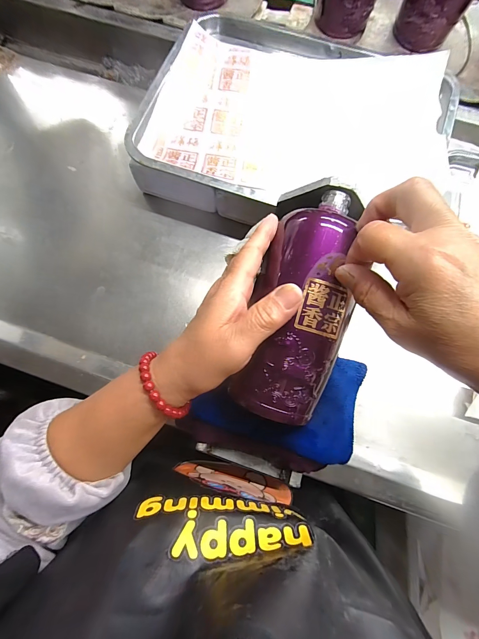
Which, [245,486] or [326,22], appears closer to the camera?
[245,486]

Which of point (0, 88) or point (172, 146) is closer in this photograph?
point (172, 146)

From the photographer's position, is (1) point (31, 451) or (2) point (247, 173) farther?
(2) point (247, 173)

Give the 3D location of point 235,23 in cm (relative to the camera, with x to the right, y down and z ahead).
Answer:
(-0.6, -38.9, 39.3)

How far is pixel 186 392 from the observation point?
20.9 centimetres

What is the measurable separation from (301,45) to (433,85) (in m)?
0.175

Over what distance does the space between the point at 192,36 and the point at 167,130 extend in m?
0.143

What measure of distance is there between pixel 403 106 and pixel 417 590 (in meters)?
0.901

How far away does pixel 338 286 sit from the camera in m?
0.222

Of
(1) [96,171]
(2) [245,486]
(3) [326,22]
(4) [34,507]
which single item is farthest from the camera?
(1) [96,171]

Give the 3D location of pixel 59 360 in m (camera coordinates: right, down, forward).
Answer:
(-0.199, 0.046, 0.331)

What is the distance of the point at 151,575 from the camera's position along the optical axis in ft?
0.588

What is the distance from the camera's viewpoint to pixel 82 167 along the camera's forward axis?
58.0 cm

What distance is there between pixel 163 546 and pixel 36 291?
1.587ft

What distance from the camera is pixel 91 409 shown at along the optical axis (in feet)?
0.739

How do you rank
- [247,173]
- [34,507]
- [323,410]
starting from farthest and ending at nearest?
[247,173], [323,410], [34,507]

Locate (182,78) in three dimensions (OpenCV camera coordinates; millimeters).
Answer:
(-70, -296, 368)

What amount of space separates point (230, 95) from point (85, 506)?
0.463 meters

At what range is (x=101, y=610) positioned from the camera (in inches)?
6.27

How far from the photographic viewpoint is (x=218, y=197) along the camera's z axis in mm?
352

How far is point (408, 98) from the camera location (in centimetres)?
37.0

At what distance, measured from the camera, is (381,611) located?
0.581 feet

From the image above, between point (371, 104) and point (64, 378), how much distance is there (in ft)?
1.619
